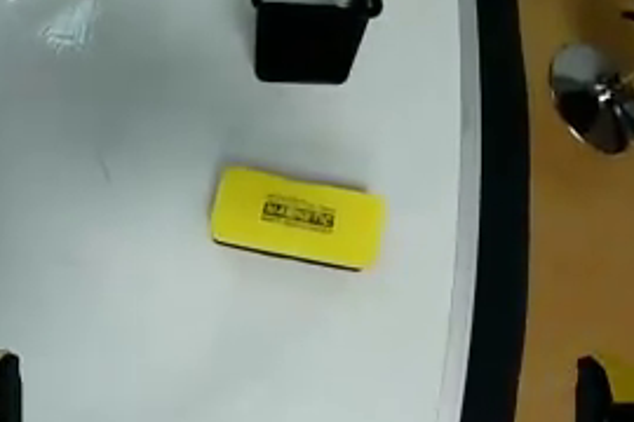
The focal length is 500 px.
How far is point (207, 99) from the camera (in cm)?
36.6
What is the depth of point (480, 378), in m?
0.316
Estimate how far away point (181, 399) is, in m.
0.290
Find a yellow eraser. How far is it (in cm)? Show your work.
Position in the image: (268, 214)
Endpoints: (213, 202), (379, 235)
Apparent size = sqrt((379 - 213)^2 + (235 - 202)^2) = 169 px
True size ≈ 10.9 cm
Depth = focal length * true size / apparent size = 500 * 10.9 / 169 = 32.2 cm
